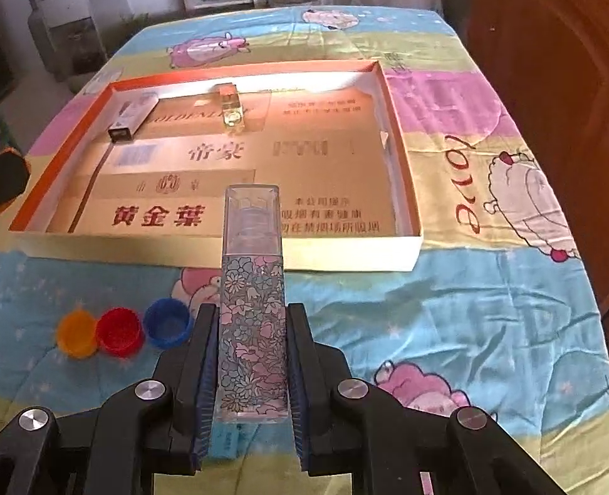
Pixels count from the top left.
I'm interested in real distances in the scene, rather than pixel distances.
how far away is pixel column 242, row 419 from pixel column 34, row 334
Answer in a sentence.
Answer:
Pixel column 34, row 334 and pixel column 242, row 419 sit about 20.4 cm from each other.
Let me know whether pixel column 186, row 133 is farther from the camera than 60 cm. True or false?
Answer:
false
Depth of pixel column 34, row 334 from the viewer? Answer in a sentence.
Answer:
Seen from the camera, pixel column 34, row 334 lies at a depth of 21.7 cm.
In this photo, does pixel column 294, row 80 lie less than 90 cm from the point the shot was taken from? True or false?
Answer:
true
Give me the depth of pixel column 242, row 419. Answer in a sentence.
Answer:
The distance from the camera to pixel column 242, row 419 is 10.4 cm.
how far away is pixel column 281, row 159 from pixel column 186, row 133
Answer in a sentence.
Answer:
Taking depth into account, pixel column 186, row 133 and pixel column 281, row 159 are 10.2 cm apart.
closest to cam between pixel column 150, row 310 and pixel column 281, row 159? Answer in a sentence.
Answer:
Of pixel column 150, row 310 and pixel column 281, row 159, the camera is closer to pixel column 150, row 310.
How far does pixel column 294, row 80 sit from pixel column 150, row 310? Answer in a sentence.
Answer:
The straight-line distance between pixel column 150, row 310 and pixel column 294, row 80 is 27.1 cm.
